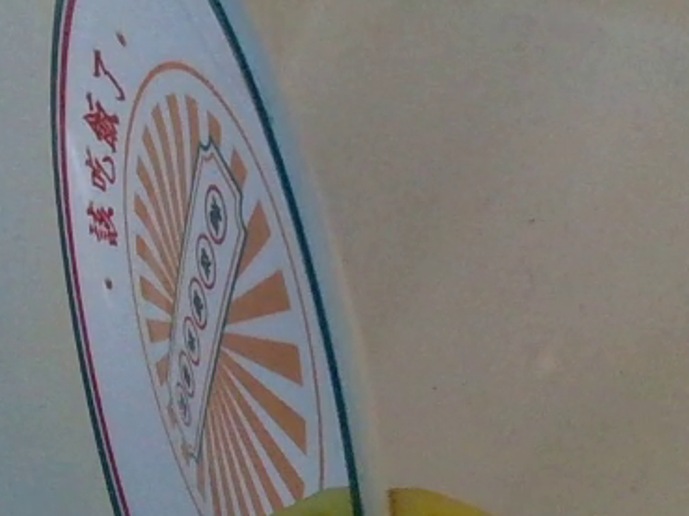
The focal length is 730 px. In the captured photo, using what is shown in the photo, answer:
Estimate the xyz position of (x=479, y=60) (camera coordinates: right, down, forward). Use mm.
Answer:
(42, -62, 226)

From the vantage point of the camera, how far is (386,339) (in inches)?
9.70

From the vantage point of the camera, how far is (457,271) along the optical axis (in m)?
0.230

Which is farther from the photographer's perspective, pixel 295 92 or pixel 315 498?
pixel 295 92

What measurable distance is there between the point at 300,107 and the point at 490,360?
120 millimetres

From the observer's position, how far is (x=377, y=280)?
0.250m

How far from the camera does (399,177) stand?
0.804ft

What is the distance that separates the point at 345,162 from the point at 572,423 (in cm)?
11.8

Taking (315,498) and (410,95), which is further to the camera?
(410,95)

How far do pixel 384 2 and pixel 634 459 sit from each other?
0.167 meters

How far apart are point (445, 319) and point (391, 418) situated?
4.0cm

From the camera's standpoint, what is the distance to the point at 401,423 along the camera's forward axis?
0.794 ft

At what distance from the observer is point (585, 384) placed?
0.660 feet

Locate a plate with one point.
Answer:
(194,308)

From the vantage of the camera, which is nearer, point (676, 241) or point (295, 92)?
point (676, 241)

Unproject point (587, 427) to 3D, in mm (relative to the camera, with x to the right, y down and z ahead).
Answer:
(68, 47, 201)

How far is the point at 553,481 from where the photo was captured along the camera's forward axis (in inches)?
8.14

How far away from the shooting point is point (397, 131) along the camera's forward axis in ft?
0.807
